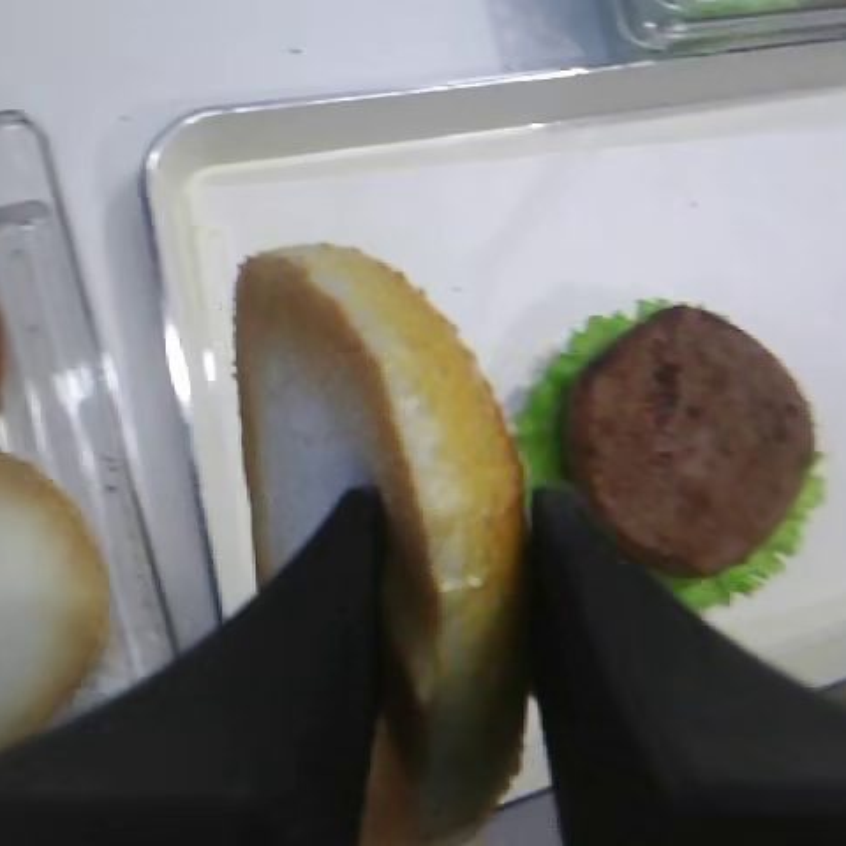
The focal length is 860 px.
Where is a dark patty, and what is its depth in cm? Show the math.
Pixel: (688, 422)
Endpoints: (609, 350), (769, 533)
Apparent span = √((769 − 609)² + (533 − 350)²) = 243 px
True span ≈ 8.4 cm
Distance from the camera = focal length × true span / apparent span = 860 × 8.4 / 243 = 29.7 cm
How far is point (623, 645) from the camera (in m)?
0.077
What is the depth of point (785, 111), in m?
0.390
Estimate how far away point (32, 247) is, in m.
0.308
